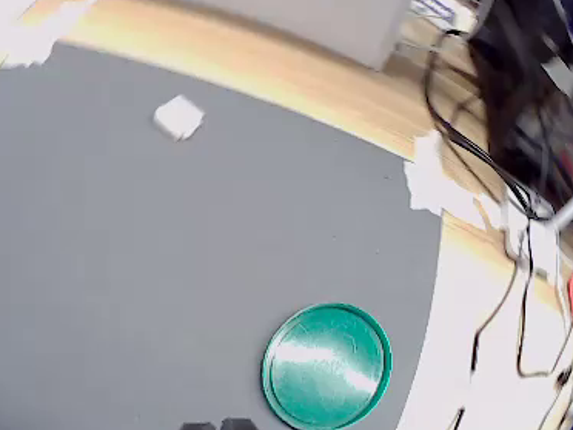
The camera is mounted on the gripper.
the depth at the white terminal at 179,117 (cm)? 29.9
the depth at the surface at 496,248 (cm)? 33.7
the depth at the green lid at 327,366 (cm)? 25.0
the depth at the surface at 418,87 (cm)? 40.1
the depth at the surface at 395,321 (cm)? 27.9
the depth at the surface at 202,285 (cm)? 25.5
